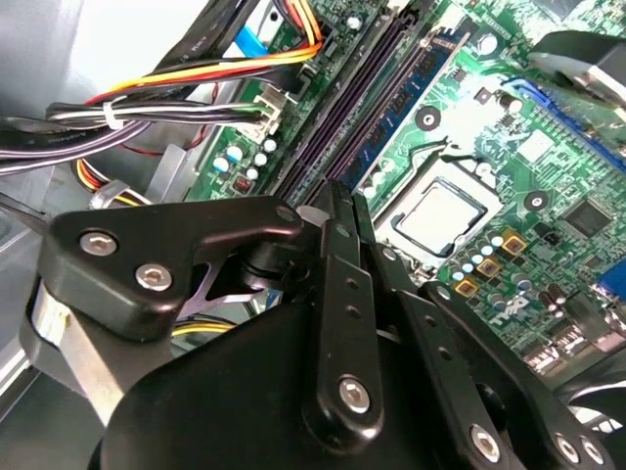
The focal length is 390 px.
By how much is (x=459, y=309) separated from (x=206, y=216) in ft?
0.260

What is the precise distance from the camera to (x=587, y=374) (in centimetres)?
19.4

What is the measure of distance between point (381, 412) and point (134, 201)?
175 millimetres

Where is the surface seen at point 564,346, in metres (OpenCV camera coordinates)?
(0.160, 0.072, 0.242)

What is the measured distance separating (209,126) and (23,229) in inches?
3.76

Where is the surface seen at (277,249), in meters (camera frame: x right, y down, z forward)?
(-0.010, 0.005, 0.114)

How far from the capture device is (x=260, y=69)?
137 mm

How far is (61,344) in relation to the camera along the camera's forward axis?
7.6 cm

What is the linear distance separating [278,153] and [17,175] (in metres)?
0.114

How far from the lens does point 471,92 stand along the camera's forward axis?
17.7 cm

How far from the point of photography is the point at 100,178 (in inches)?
7.55

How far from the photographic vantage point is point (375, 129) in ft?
0.609

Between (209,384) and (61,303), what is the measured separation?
0.034m

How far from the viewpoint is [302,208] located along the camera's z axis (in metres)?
0.142

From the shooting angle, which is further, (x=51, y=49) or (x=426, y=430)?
(x=51, y=49)

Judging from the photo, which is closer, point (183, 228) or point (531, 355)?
point (183, 228)

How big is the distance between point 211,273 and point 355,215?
0.068m

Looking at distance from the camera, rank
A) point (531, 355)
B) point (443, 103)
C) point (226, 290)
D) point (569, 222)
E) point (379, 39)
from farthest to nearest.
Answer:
point (531, 355), point (569, 222), point (443, 103), point (379, 39), point (226, 290)

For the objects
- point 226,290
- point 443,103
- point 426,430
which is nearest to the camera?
point 426,430

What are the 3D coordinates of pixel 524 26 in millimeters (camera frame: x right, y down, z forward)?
(90, -87, 162)

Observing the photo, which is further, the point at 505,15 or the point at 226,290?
the point at 505,15

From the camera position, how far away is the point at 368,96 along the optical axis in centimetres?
17.7

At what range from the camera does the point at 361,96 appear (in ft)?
0.579
